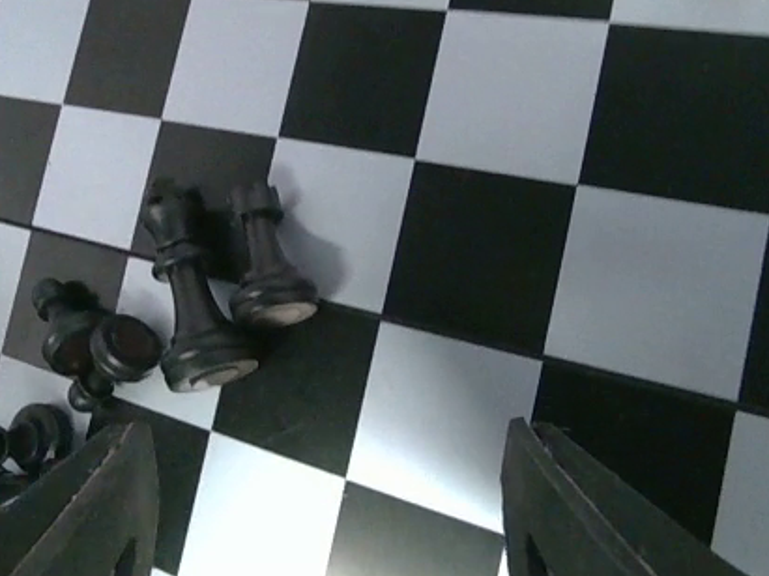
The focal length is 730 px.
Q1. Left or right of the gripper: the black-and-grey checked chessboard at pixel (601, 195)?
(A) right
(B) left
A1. (A) right

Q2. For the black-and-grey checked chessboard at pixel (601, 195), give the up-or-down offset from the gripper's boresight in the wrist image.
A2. 1.6 cm up.

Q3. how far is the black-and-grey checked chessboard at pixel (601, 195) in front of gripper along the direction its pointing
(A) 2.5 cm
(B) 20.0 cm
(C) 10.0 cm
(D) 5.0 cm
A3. (D) 5.0 cm

